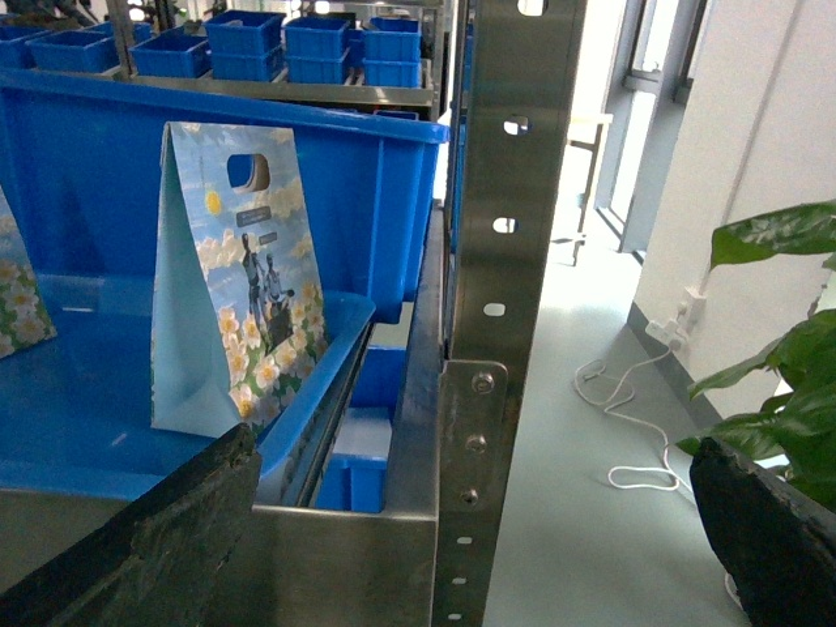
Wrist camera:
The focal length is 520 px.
How long is a straight line from the fingertips to the flower gift bag at (239,325)? No need to be exact.

about 19 cm

